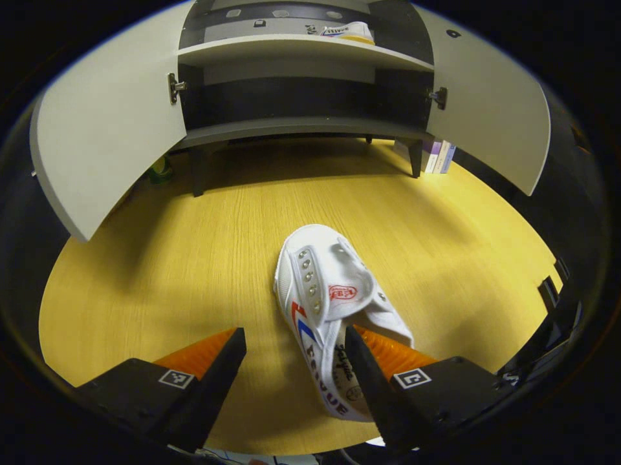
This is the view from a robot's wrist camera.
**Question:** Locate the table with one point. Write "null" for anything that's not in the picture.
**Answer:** [171, 258]

